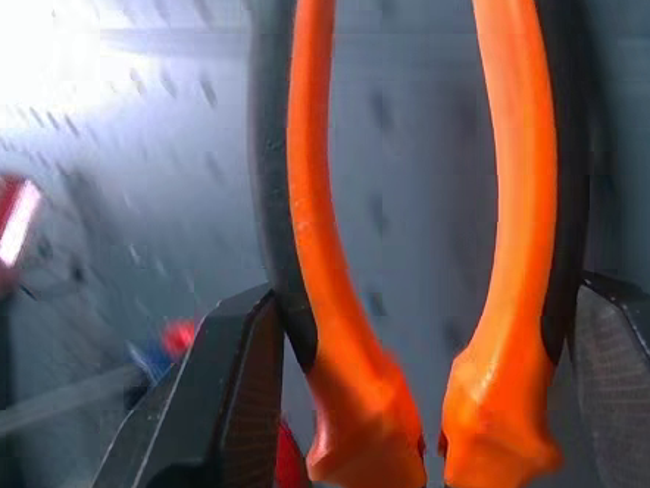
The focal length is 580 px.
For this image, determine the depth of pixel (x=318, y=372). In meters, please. Around 0.089 meters.
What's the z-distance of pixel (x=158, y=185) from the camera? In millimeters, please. About 235 millimeters from the camera.
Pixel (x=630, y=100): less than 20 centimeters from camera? Yes.
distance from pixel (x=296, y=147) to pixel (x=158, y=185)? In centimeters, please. Around 16.0 centimeters, point to point.
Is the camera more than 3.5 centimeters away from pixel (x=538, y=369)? Yes.
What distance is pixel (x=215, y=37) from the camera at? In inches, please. Looks like 7.0 inches.
